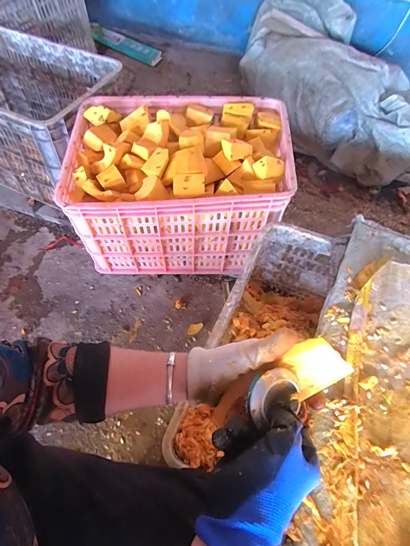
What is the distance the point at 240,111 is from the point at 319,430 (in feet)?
2.43

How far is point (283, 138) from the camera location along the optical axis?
0.77 meters

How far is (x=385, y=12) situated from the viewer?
1.17m

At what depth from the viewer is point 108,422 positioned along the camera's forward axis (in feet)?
2.35

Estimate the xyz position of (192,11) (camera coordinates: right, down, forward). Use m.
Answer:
(-0.060, -0.993, 1.327)

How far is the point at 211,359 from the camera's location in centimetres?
31.1

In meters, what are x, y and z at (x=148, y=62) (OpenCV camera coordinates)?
(-0.253, -0.891, 1.432)

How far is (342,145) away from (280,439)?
1.07 m

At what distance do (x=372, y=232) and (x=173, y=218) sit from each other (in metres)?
0.41

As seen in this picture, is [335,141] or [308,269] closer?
[308,269]

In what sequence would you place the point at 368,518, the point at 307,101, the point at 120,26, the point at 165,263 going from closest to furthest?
the point at 368,518 → the point at 165,263 → the point at 307,101 → the point at 120,26

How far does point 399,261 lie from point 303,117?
0.67 m

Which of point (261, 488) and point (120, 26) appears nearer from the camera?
point (261, 488)

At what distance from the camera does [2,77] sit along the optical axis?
1.11m

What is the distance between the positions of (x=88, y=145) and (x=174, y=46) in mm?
930

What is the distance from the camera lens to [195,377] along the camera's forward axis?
31.3cm

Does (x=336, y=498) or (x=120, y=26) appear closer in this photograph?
(x=336, y=498)

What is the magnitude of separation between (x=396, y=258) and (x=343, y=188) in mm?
609

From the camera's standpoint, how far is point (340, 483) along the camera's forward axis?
1.350ft

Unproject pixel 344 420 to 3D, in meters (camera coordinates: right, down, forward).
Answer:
(0.213, 0.230, 0.455)

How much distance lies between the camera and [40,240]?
98.5 centimetres

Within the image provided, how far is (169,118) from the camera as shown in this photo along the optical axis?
0.76 meters

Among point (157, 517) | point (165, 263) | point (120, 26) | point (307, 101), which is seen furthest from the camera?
point (120, 26)
